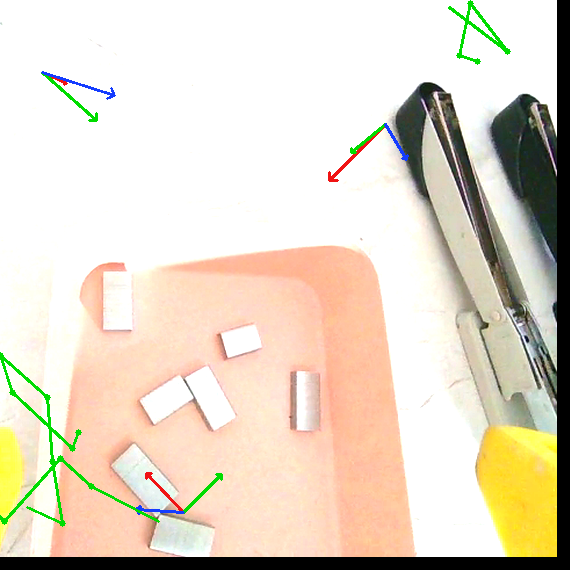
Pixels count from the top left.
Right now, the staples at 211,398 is 4.1 inches from the gripper tips.
